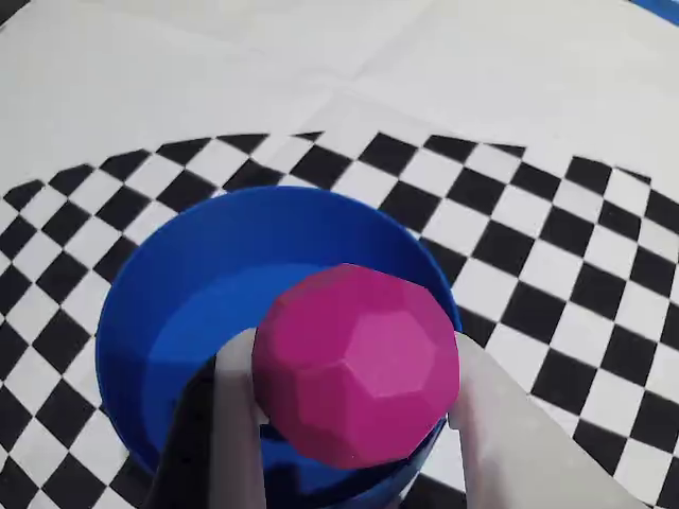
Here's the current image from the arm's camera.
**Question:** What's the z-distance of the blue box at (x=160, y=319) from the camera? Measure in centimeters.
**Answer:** 18.8 cm

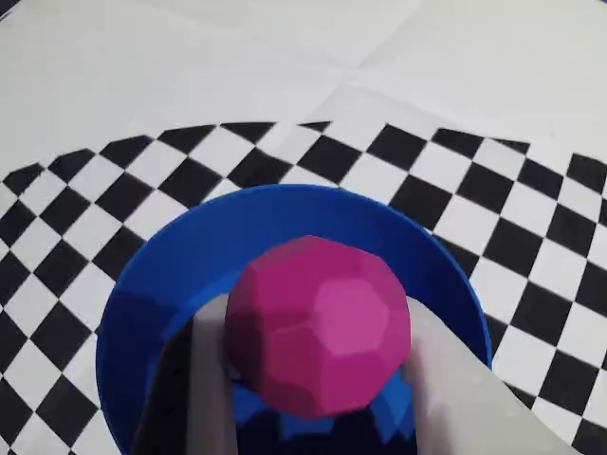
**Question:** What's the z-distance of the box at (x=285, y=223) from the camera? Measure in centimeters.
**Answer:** 16.3 cm

